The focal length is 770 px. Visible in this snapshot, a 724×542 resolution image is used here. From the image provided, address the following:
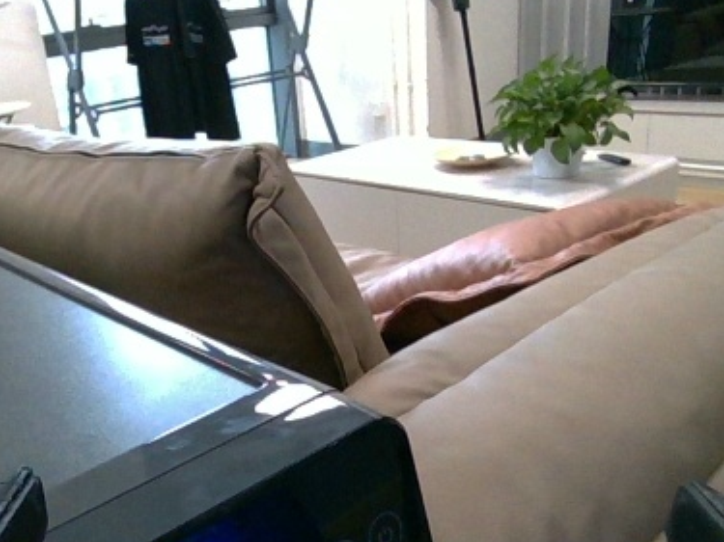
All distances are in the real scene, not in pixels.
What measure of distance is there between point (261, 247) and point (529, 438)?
27.4 cm

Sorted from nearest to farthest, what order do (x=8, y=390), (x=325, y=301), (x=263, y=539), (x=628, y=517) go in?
(x=263, y=539) < (x=8, y=390) < (x=628, y=517) < (x=325, y=301)

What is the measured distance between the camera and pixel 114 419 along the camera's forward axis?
12.05 inches

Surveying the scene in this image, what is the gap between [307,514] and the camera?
25.9cm

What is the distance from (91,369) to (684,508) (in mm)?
310

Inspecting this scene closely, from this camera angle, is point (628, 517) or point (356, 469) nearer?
point (356, 469)

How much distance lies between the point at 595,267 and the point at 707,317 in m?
0.18

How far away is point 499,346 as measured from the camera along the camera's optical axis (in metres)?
0.68

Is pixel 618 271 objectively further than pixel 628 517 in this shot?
Yes

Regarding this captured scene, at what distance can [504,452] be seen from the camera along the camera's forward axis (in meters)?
0.49

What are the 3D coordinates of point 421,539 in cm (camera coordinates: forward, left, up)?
(29.8, -2.4, -10.6)

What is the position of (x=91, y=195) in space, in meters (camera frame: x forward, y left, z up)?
(0.753, 0.268, 0.075)

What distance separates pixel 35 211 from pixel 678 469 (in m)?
0.65

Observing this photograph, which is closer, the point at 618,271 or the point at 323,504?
the point at 323,504

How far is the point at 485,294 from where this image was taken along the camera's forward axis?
93.4 cm

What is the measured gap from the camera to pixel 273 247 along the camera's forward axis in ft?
2.15

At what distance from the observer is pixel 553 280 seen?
84.4cm

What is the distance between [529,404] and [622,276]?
0.958 feet

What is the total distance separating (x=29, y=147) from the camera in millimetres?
887

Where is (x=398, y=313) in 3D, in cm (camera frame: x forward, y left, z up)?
(96.5, -4.3, -5.4)

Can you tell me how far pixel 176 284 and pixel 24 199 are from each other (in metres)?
0.26

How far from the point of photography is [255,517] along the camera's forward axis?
244 mm

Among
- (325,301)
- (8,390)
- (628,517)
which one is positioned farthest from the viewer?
(325,301)
